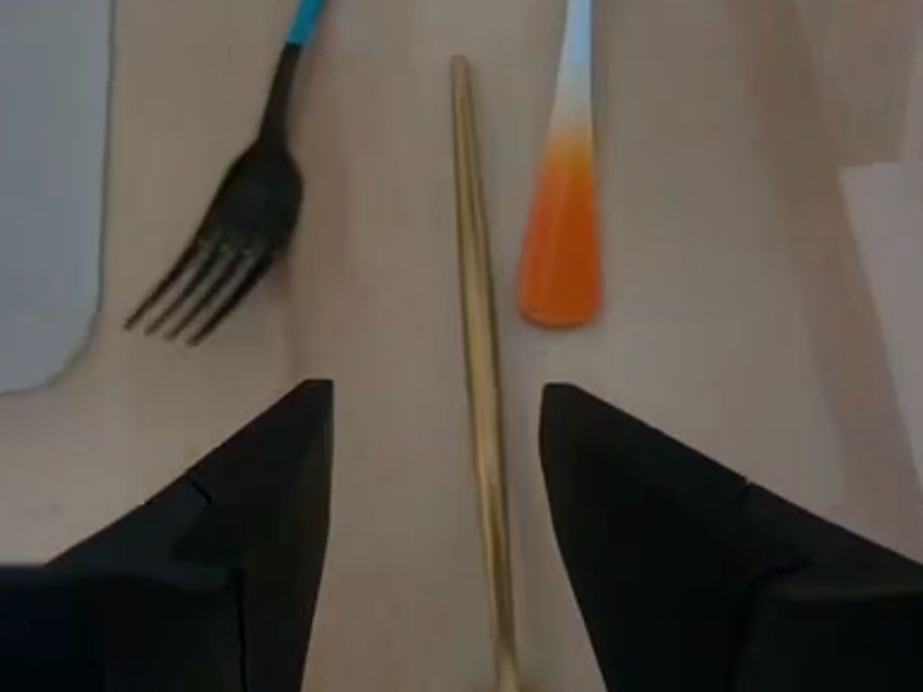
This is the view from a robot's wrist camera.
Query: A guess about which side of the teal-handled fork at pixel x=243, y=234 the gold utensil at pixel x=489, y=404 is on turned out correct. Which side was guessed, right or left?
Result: right
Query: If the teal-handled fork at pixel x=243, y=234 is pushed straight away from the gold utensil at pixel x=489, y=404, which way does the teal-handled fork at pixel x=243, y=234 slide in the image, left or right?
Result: left
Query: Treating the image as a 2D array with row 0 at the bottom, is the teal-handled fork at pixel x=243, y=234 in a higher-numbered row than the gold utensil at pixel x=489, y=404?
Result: yes
